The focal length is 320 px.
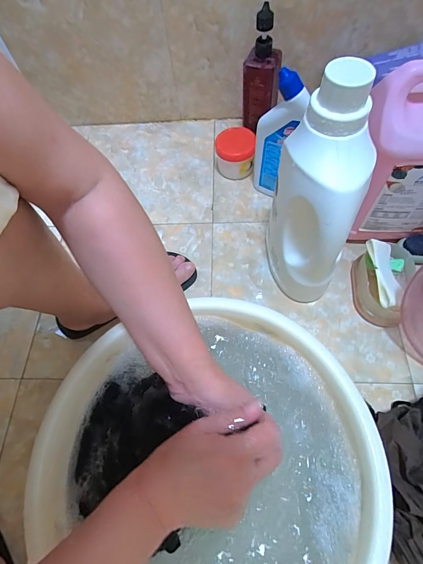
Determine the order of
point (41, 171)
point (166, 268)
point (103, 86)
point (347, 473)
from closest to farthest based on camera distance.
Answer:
point (41, 171)
point (166, 268)
point (347, 473)
point (103, 86)

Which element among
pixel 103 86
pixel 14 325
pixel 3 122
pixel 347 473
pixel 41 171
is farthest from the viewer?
pixel 103 86

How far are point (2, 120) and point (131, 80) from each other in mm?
601

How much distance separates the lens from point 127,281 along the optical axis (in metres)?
0.29

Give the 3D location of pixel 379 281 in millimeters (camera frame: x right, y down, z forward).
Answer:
(251, 0, 481)

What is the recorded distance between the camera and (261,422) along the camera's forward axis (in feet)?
0.89

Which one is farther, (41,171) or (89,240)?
(89,240)

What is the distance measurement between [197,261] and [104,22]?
467mm

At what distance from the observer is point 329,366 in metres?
0.36

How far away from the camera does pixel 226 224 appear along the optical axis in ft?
2.05

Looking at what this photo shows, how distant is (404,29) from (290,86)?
324 mm

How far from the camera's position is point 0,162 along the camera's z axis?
0.21 metres

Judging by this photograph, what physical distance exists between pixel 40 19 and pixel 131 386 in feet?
2.19

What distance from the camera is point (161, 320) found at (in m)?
0.30

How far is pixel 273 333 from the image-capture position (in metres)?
0.40

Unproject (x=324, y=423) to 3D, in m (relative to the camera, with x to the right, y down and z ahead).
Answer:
(0.127, 0.159, 0.361)

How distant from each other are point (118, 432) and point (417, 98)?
54.4 centimetres

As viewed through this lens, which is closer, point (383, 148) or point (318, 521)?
point (318, 521)

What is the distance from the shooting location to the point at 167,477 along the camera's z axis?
252 millimetres

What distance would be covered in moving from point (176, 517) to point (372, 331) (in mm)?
395

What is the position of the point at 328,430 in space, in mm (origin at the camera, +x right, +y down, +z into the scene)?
(130, 166, 358)

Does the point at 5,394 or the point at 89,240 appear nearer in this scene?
the point at 89,240

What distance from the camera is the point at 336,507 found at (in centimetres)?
32.3
